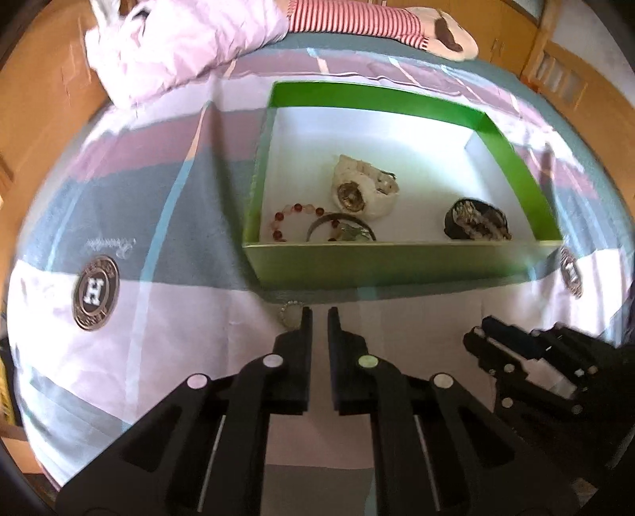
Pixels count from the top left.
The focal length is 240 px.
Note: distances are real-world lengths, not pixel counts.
Straight-line distance, the point at column 381, row 301 to the point at column 110, row 250: 27.5 centimetres.
Along the camera's viewing axis, the point at column 210, row 268 is 19.2 centimetres out.
Relative to the camera, the point at column 372, row 190 sits at a depth of 19.2 centimetres.
Straight-line distance, the point at column 372, row 190 to the point at column 268, row 273: 10.6 centimetres.
The photo places the point at column 381, row 301 at a depth of 18.7 centimetres.
The point at column 462, row 360 and the point at column 189, row 204 are 29.5 centimetres apart.
